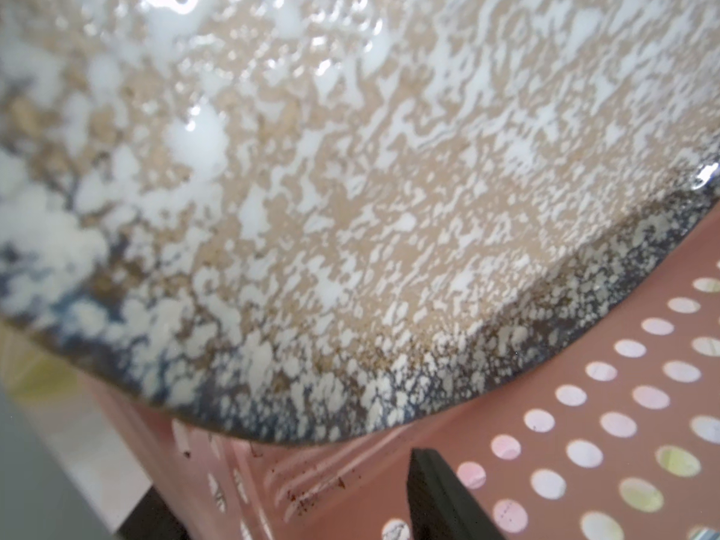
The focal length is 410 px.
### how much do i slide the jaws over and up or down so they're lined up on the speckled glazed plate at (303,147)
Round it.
left: 0 cm, then up: 7 cm

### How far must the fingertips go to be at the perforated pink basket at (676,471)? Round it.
11 cm

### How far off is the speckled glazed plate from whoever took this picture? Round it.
7 cm

